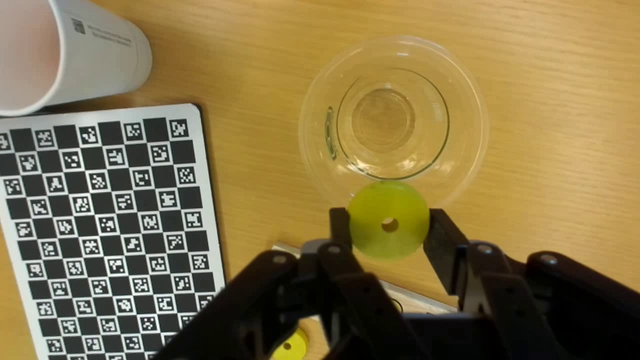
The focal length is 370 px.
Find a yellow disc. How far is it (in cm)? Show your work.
Location: (389, 207)
Edges: (383, 181), (395, 258)
Size in the image = √((395 - 383)² + (258 - 181)²) = 78 px
Real size ≈ 3.5 cm
Depth = focal length · real size / size in the image = 370 · 3.5 / 78 = 16.6 cm
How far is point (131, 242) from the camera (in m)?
0.33
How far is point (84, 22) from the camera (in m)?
0.22
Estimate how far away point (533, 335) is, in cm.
7.9
